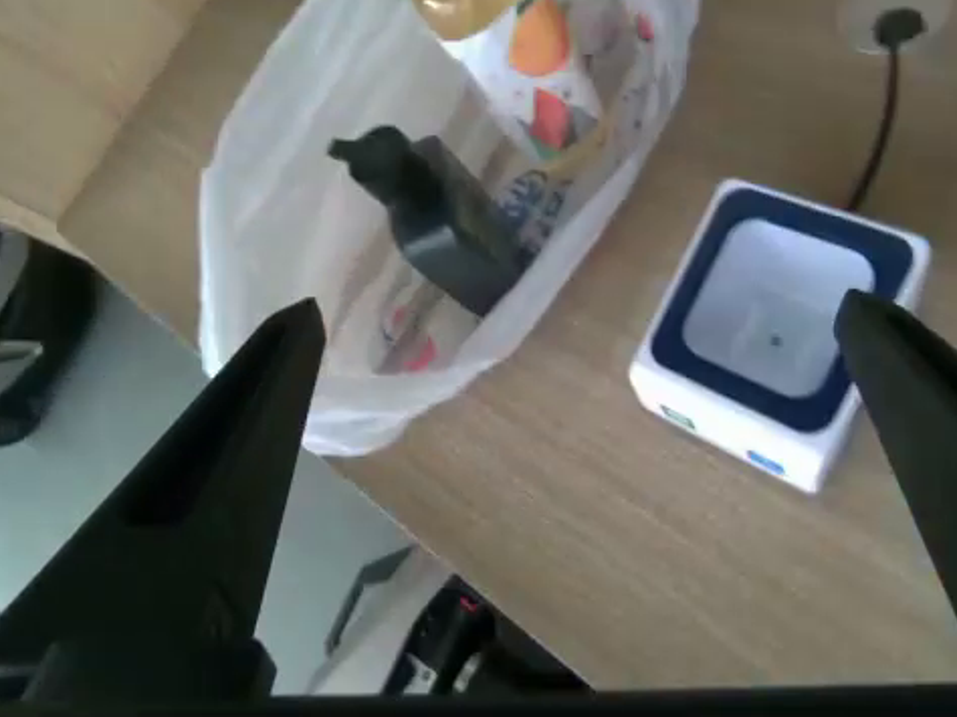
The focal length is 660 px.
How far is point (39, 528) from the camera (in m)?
1.575
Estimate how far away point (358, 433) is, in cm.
38.6
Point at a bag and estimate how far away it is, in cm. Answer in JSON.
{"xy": [356, 71], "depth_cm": 37.2}
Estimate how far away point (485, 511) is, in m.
0.377
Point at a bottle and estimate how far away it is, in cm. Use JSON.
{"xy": [451, 231], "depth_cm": 32.7}
